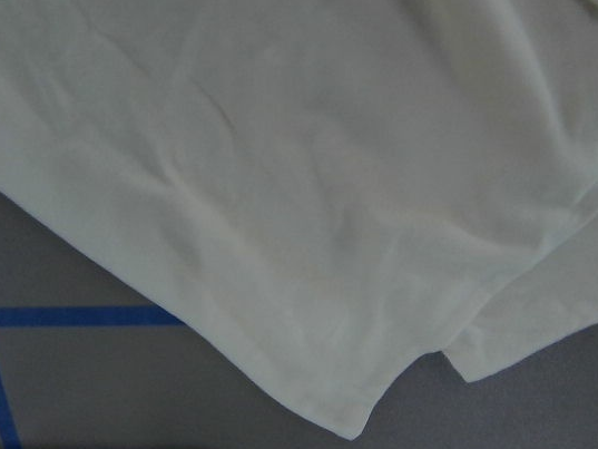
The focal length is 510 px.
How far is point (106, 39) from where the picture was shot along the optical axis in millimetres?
194

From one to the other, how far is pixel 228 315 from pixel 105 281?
6.0cm

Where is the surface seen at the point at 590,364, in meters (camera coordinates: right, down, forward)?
(0.131, 0.063, 0.232)

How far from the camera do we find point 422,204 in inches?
8.10

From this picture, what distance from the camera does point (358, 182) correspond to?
205 millimetres

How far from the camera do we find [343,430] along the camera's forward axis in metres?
0.243

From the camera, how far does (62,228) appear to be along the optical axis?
0.220m

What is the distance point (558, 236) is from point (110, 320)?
0.199 metres

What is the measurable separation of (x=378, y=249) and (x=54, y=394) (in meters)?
0.178

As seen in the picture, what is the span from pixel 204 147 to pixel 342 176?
0.186 ft

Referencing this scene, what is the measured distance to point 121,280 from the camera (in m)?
0.225

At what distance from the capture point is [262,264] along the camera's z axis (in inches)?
8.66

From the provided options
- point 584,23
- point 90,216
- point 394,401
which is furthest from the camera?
point 394,401

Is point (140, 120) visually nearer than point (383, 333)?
Yes

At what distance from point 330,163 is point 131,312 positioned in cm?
11.6

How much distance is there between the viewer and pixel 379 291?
0.219m

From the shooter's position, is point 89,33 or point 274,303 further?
point 274,303

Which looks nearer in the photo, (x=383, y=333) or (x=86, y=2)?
(x=86, y=2)

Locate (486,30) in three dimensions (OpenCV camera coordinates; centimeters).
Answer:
(6.8, -7.1, 18.9)

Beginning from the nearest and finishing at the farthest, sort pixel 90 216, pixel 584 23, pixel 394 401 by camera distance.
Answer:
pixel 584 23 → pixel 90 216 → pixel 394 401

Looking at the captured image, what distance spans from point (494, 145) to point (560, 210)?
3.8 centimetres

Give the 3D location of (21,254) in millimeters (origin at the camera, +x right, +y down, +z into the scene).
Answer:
(-127, 14, 234)

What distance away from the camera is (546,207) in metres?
0.206
